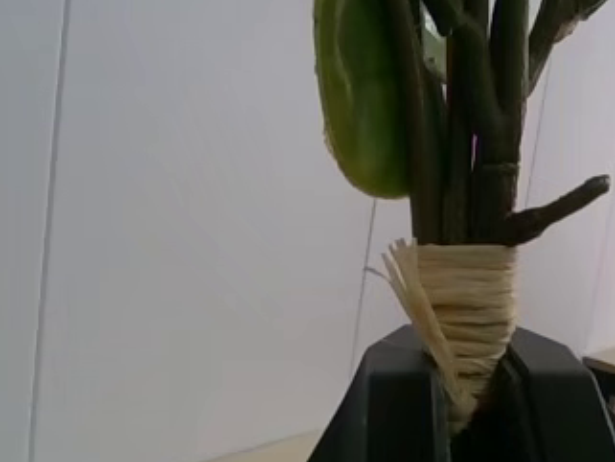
Taking depth into account, pixel (58, 326) and the stems @ (462, 184) are 54.2 cm apart.
Depth-wise, of the stems @ (462, 184) and pixel (83, 384), the nearer is the stems @ (462, 184).
From the camera's viewpoint, the farther of pixel (522, 98) and pixel (58, 326) is pixel (58, 326).
Pixel (449, 374) lies at a distance from pixel (522, 98) of about 3.1 cm.
The distance between the lens and pixel (449, 374) is 8.0 cm.
